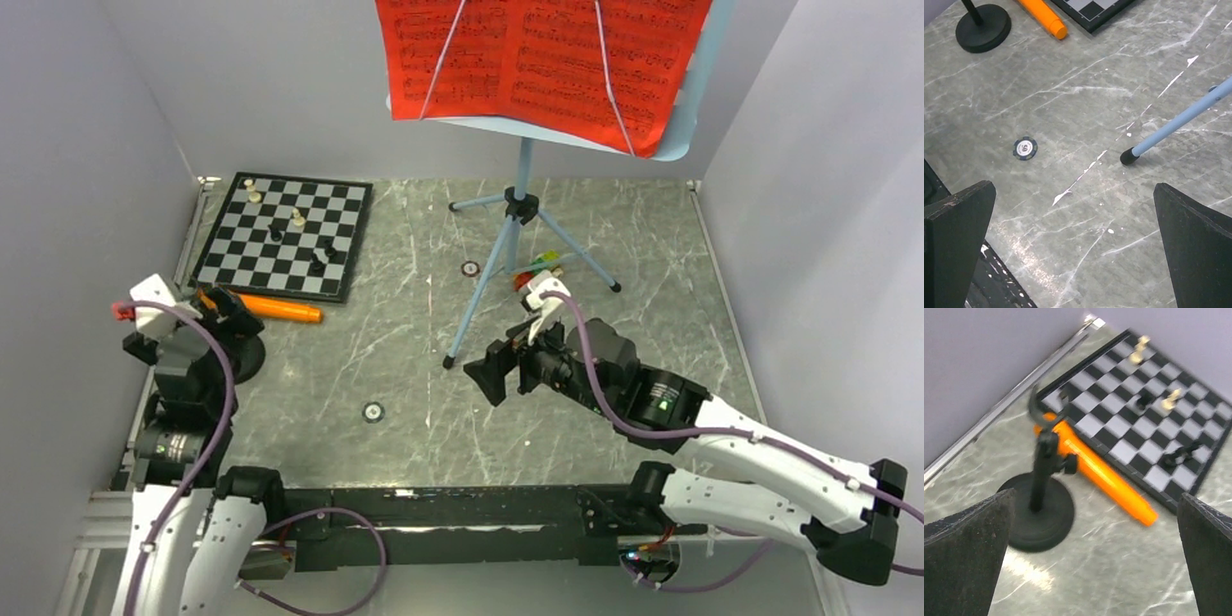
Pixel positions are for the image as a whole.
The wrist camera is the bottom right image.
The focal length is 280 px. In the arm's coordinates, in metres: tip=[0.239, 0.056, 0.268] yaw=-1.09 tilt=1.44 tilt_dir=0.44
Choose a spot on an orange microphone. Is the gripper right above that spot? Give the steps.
Orange microphone: at (1109, 478)
Going straight down, the gripper lands at: (1043, 574)
Offset right in the picture: about 0.076 m
Offset up in the picture: about 0.136 m
Picture right, in the arm's axes = (cos(yaw), sin(yaw)) = (cos(-1.09), sin(-1.09)) = (0.462, -0.887)
Picture up, in the arm's axes = (-sin(yaw), cos(yaw)) = (0.887, 0.462)
Move = offset right * picture right + offset up * picture up = 0.076 * (0.462, -0.887) + 0.136 * (0.887, 0.462) = (0.156, -0.005) m
Goal = tip + move = (0.239, 0.056) + (0.156, -0.005) = (0.395, 0.051) m
Distance to move = sqrt(0.156^2 + (-0.005)^2) = 0.156 m
Lined up (within 0.02 m)? 0.156 >= 0.02, so no
